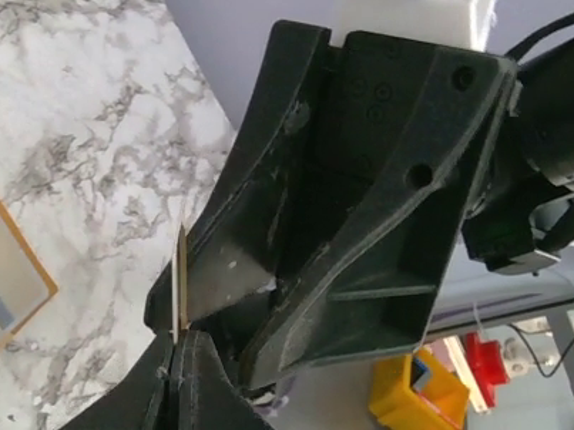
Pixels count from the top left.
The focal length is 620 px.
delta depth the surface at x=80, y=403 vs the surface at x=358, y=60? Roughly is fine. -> The depth gap between the surface at x=358, y=60 and the farther surface at x=80, y=403 is 20 cm.
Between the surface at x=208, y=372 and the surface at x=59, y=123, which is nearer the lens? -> Comparing the surface at x=59, y=123 and the surface at x=208, y=372, the smaller distance from the camera belongs to the surface at x=208, y=372.
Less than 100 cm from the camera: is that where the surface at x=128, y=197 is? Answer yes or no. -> yes
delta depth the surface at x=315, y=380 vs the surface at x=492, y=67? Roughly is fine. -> The range offset of the surface at x=315, y=380 beyond the surface at x=492, y=67 is 60 cm.
